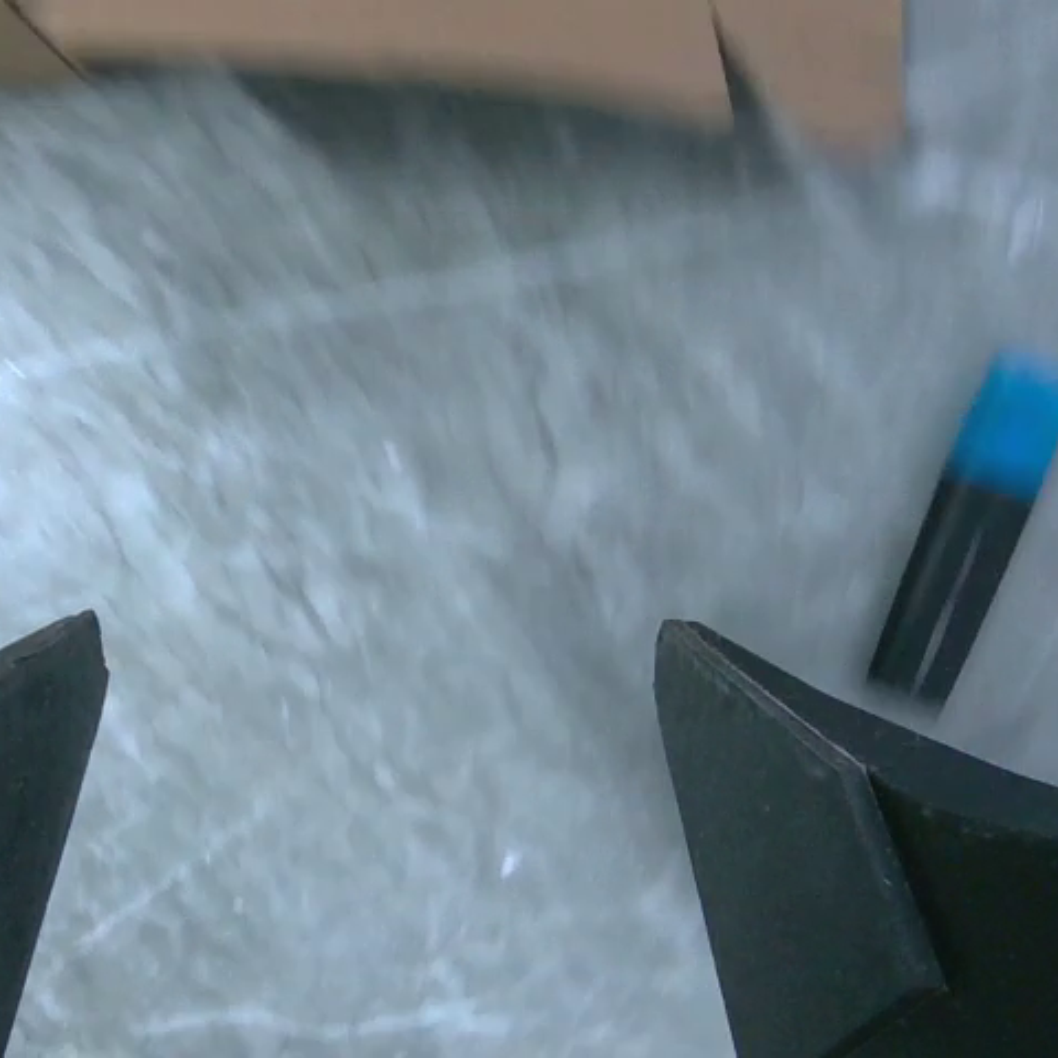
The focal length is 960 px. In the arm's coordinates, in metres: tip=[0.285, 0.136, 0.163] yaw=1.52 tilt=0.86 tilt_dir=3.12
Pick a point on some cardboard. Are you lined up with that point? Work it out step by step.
Cardboard: at (616, 54)
Going straight down, the gripper lands at: (417, 578)
Gap right in the image ≈ 0.049 m
Gap up in the image ≈ 0.127 m
Image right, in the arm's axes = (cos(yaw), sin(yaw)) = (cos(1.52), sin(1.52)) = (0.051, 0.999)
Image up, in the arm's axes = (-sin(yaw), cos(yaw)) = (-0.999, 0.051)
Move = gap right × image right + gap up × image up = 0.049 × (0.051, 0.999) + 0.127 × (-0.999, 0.051) = (-0.124, 0.055) m
New position = tip + move = (0.285, 0.136) + (-0.124, 0.055) = (0.161, 0.191) m
Distance to move = √((-0.124)² + 0.055²) = 0.136 m
Lined up (within 0.02 m)? 0.136 ≥ 0.02, so no
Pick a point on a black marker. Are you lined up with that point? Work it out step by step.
Black marker: at (1019, 417)
Going straight down, the gripper lands at: (417, 578)
Gap right in the image ≈ 0.176 m
Gap up in the image ≈ 0.048 m
Image right, in the arm's axes = (cos(yaw), sin(yaw)) = (cos(1.52), sin(1.52)) = (0.051, 0.999)
Image up, in the arm's axes = (-sin(yaw), cos(yaw)) = (-0.999, 0.051)
Move = gap right × image right + gap up × image up = 0.176 × (0.051, 0.999) + 0.048 × (-0.999, 0.051) = (-0.039, 0.178) m
New position = tip + move = (0.285, 0.136) + (-0.039, 0.178) = (0.246, 0.314) m
Distance to move = √((-0.039)² + 0.178²) = 0.182 m
Lined up (within 0.02 m)? 0.182 ≥ 0.02, so no
